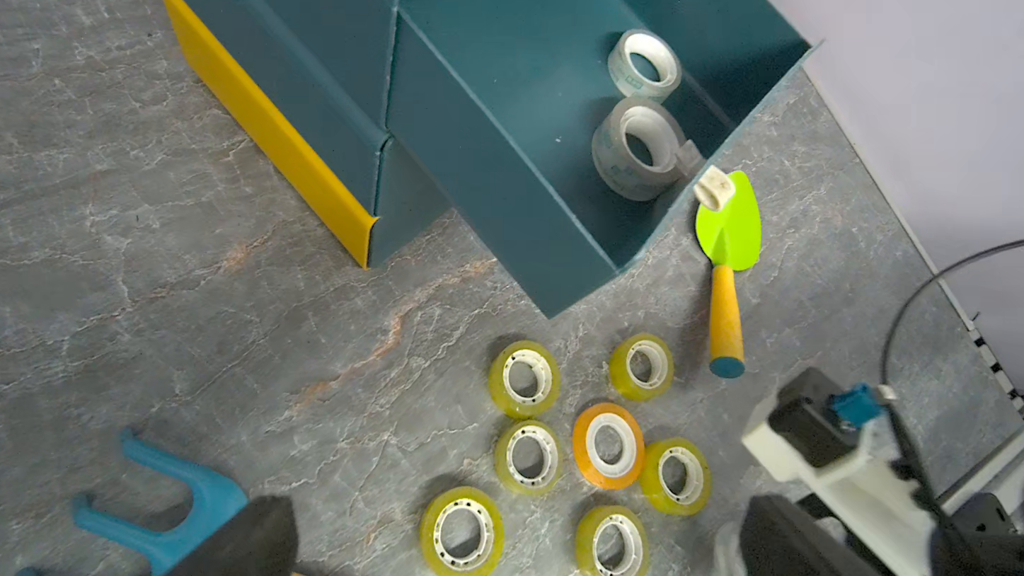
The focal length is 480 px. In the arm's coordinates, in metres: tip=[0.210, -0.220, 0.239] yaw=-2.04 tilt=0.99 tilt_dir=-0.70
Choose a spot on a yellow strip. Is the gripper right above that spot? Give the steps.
Yellow strip: pixel (214, 64)
Going straight down, the gripper lands at: (386, 517)
Offset right in the picture: about -0.142 m
Offset up in the picture: about 0.242 m
Picture right, in the arm's axes = (cos(yaw), sin(yaw)) = (cos(-2.04), sin(-2.04)) = (-0.452, -0.892)
Picture up, in the arm's axes = (-sin(yaw), cos(yaw)) = (0.892, -0.452)
Move = offset right * picture right + offset up * picture up = -0.142 * (-0.452, -0.892) + 0.242 * (0.892, -0.452) = (0.280, 0.017) m
Goal = tip + move = (0.210, -0.220) + (0.280, 0.017) = (0.490, -0.203) m
Length of the move = sqrt(0.280^2 + 0.017^2) = 0.281 m
Lined up (within 0.02 m)? 0.281 >= 0.02, so no
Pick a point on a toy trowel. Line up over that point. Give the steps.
Toy trowel: pixel (727, 228)
Going straight down, the gripper lands at: (386, 517)
Offset right in the picture: about 0.295 m
Offset up in the picture: about 0.230 m
Picture right, in the arm's axes = (cos(yaw), sin(yaw)) = (cos(-2.04), sin(-2.04)) = (-0.452, -0.892)
Picture up, in the arm's axes = (-sin(yaw), cos(yaw)) = (0.892, -0.452)
Move = offset right * picture right + offset up * picture up = 0.295 * (-0.452, -0.892) + 0.230 * (0.892, -0.452) = (0.072, -0.367) m
Goal = tip + move = (0.210, -0.220) + (0.072, -0.367) = (0.282, -0.587) m
Length of the move = sqrt(0.072^2 + (-0.367)^2) = 0.374 m
Lined up to begin with (within 0.02 m)? 0.374 >= 0.02, so no
